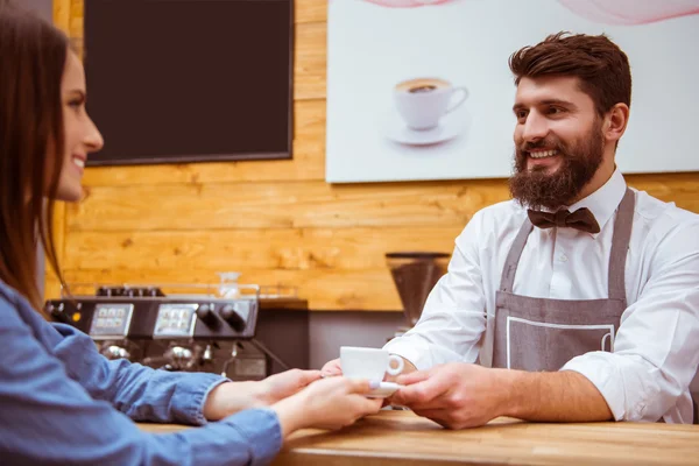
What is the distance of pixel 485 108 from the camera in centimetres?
247

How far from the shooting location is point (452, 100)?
2.51m

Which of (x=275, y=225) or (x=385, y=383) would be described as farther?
(x=275, y=225)

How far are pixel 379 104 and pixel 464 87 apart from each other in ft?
1.01

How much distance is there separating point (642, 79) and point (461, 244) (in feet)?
2.97

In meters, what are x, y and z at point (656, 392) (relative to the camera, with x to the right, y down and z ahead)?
(0.56, 0.29, 1.33)

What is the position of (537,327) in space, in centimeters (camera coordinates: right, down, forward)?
(44, 22, 168)

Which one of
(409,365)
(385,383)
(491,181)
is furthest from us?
(491,181)

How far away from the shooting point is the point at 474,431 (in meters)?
1.08

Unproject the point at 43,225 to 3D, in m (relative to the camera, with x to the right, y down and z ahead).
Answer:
(-0.38, -0.01, 0.91)

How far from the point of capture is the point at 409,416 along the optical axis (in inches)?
48.1

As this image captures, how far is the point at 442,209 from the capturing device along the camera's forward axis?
252cm

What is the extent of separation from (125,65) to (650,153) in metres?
2.01

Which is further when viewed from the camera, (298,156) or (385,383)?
(298,156)

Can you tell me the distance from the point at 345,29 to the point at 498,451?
1995 mm

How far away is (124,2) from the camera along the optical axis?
2.93 meters

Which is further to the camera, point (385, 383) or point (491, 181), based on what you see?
point (491, 181)

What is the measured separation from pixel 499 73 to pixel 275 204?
923 millimetres

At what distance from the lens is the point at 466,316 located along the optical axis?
1.79m

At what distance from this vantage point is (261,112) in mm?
2734

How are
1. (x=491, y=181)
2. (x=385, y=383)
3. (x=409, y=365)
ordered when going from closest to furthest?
(x=385, y=383) < (x=409, y=365) < (x=491, y=181)

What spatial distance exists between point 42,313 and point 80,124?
9.9 inches

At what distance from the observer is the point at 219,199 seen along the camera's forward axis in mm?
2764
